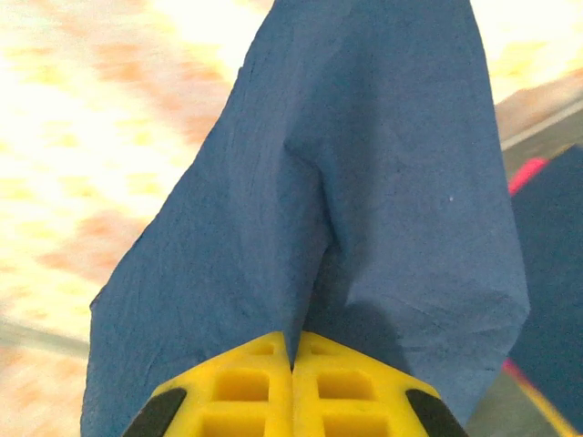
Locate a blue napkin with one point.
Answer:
(365, 181)

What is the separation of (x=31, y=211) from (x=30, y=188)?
5.6 cm

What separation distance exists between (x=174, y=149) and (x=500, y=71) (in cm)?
43.8

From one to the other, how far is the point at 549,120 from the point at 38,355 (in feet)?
3.675

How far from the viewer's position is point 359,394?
7.2 centimetres

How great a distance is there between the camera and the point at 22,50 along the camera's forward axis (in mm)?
383

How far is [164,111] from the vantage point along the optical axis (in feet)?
1.473

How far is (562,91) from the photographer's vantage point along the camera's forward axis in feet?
1.548

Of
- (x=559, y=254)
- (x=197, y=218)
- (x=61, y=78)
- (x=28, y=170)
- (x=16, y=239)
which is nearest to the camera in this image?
(x=197, y=218)

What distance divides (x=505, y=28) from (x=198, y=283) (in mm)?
454

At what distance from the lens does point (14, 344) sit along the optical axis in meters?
0.801

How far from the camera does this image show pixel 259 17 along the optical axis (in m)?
0.376

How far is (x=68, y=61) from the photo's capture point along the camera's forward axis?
394 millimetres

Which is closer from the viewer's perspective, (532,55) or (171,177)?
(532,55)

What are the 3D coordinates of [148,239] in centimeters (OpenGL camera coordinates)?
(-6.4, -1.1, -15.6)

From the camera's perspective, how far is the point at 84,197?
1.790 feet

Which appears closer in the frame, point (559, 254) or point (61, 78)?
point (559, 254)

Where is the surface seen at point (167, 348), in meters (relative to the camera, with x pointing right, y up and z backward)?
(-0.050, -0.052, -0.138)
